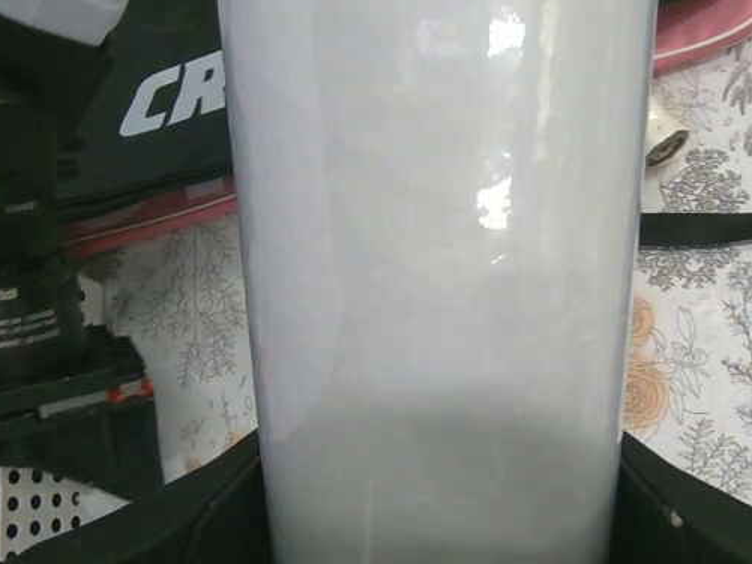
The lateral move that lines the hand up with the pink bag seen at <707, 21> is 14.3 centimeters right.
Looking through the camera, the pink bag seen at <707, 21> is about 36.1 centimeters away.
